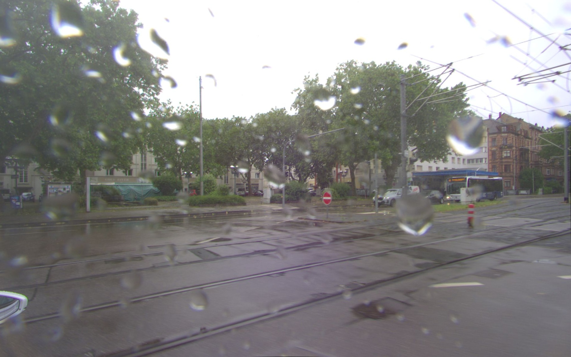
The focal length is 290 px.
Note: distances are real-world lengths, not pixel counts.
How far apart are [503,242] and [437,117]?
3458cm

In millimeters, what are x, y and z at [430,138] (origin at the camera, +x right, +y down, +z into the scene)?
(20430, -6177, 41345)

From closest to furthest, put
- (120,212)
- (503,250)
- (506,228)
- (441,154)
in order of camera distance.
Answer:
1. (503,250)
2. (506,228)
3. (120,212)
4. (441,154)

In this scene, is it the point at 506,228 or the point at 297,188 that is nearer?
the point at 506,228

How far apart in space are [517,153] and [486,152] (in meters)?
8.83

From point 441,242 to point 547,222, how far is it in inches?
332

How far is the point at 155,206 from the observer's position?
26.3m

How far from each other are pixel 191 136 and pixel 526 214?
46.8 m

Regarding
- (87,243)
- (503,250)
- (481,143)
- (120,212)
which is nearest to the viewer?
(503,250)

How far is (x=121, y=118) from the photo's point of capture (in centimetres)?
2405

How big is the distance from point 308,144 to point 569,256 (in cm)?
4448

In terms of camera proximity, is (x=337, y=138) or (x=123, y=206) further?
(x=337, y=138)

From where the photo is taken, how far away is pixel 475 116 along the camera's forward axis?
3770 cm

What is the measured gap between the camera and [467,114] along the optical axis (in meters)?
38.0

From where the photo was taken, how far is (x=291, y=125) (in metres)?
61.3

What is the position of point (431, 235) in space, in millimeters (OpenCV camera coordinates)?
(4511, 1539, 9062)

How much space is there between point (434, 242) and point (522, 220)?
8320 mm

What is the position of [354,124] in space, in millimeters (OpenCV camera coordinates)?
(9552, -7897, 40506)

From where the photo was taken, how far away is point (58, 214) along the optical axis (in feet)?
60.2

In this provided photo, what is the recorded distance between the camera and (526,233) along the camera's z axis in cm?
952

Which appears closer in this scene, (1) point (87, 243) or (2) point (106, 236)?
(1) point (87, 243)

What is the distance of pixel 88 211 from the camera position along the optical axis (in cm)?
2023

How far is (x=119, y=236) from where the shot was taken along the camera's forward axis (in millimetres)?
9685
